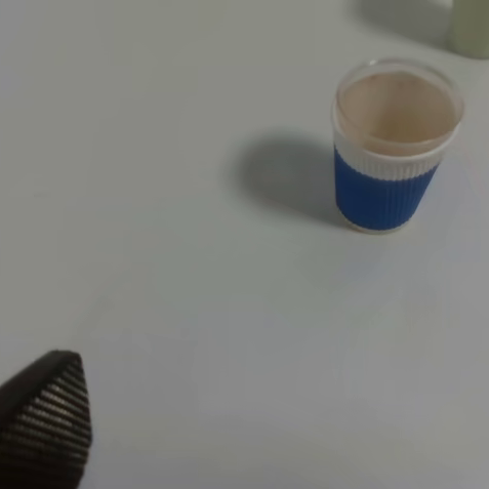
To place the blue cup at the taller pale yellow-green tumbler, the robot would have to move it horizontally to the right in the image.
In image terms, the vertical direction the blue cup must move to reach the taller pale yellow-green tumbler is up.
